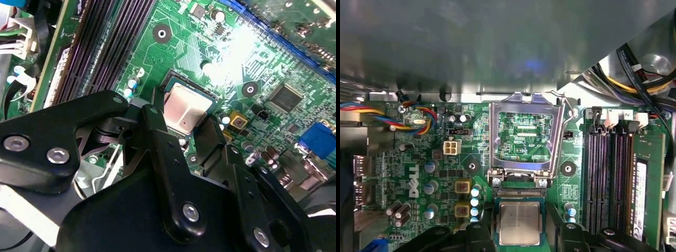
### What distance is the cpu seen at [519, 223] from the camera at? A rough figure will do.
15 cm

### What distance is the surface at [583, 69] from the camera at? A rough figure will do.
9 cm

### What distance is the green motherboard seen at [445, 168] from the camera at? A rough figure will do.
16 cm

### What distance is the surface at [610, 137] from the camera at? A rough figure will do.
16 cm

### What distance is the surface at [340, 86] from the camera at? A rough figure will do.
14 cm

### What distance is the surface at [559, 58] from the camera at? A rough figure will do.
7 cm

### Estimate the real-world distance between the surface at [491, 154] and the surface at [449, 116]. A rough figure will do.
4 cm

### The surface at [491, 154] — depth? A rough figure will do.
16 cm

